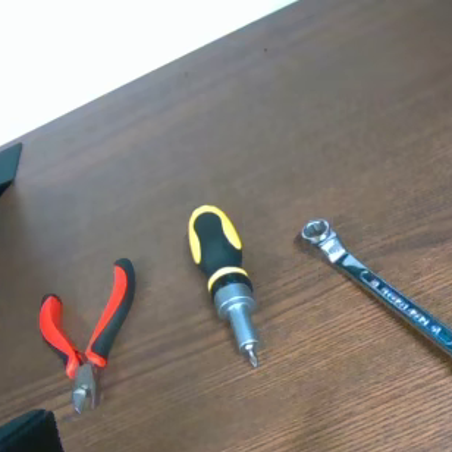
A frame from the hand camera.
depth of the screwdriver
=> 11.4 in.
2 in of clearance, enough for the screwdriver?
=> Yes.
